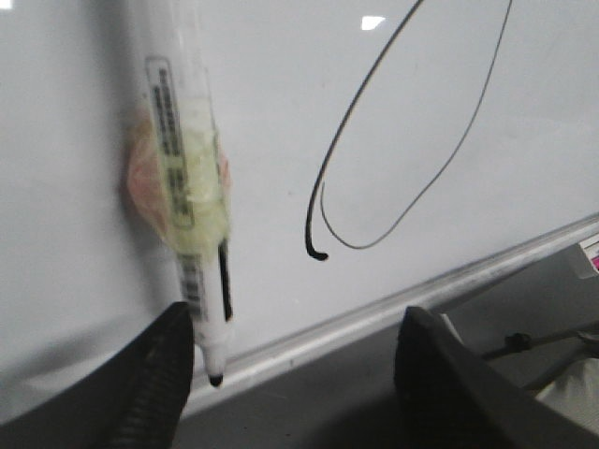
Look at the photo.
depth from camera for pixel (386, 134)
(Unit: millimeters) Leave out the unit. 194
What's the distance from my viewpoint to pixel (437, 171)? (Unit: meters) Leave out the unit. 0.226
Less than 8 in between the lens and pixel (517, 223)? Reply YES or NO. NO
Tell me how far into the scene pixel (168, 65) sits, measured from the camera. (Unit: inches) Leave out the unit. 4.3
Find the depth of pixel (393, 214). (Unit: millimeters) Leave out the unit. 219
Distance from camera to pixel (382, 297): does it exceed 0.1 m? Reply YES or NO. YES
